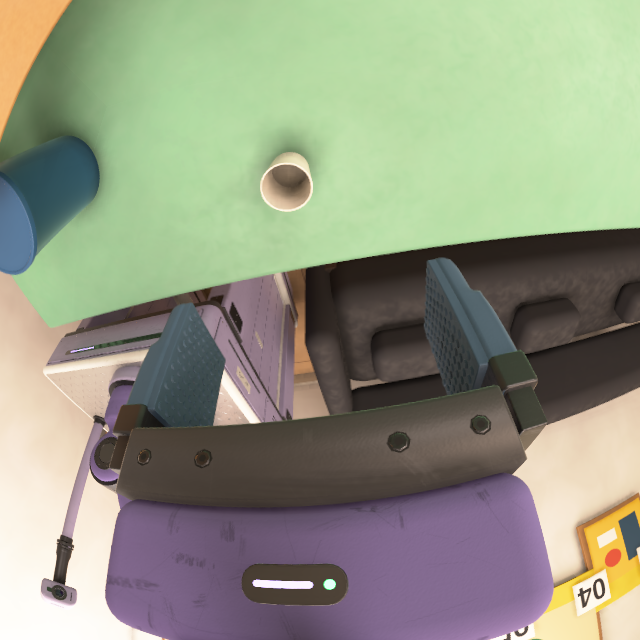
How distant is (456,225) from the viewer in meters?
0.52

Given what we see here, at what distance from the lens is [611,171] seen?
404mm

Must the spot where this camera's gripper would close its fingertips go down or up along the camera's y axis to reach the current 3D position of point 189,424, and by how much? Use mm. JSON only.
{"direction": "down", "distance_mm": 40}

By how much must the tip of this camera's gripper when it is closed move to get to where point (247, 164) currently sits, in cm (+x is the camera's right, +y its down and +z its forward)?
(-10.9, -23.7, 30.5)

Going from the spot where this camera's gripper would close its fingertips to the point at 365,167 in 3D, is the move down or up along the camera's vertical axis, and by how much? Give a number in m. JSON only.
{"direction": "up", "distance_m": 0.235}

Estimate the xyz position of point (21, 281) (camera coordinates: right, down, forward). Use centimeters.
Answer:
(-75.4, -9.7, 54.0)

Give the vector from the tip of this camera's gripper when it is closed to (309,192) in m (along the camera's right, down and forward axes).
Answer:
(-0.011, -0.167, 0.263)

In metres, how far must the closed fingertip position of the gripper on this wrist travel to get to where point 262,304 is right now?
0.99

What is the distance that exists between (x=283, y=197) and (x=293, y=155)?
6.3 centimetres

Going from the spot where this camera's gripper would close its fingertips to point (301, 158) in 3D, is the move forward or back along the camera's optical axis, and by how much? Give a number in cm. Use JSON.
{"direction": "forward", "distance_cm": 27.9}

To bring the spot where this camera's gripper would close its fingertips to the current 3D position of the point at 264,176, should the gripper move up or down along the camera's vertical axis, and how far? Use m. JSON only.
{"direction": "up", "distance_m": 0.180}

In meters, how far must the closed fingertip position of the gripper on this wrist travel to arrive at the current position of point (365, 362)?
1.41

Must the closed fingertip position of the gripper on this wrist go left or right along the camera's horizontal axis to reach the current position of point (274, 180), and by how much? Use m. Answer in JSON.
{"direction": "left", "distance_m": 0.067}

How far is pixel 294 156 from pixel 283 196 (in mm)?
61

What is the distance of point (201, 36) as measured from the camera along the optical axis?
0.29 meters

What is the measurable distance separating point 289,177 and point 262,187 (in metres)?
0.08

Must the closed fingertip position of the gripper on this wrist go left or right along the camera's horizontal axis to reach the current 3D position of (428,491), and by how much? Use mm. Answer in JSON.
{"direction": "right", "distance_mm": 24}

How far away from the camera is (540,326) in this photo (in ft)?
3.78

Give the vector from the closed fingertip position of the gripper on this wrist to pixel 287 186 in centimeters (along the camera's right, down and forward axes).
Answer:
(-4.8, -20.5, 32.6)

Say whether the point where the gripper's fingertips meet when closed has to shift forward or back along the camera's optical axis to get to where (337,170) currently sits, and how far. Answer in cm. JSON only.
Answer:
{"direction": "forward", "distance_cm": 31.9}
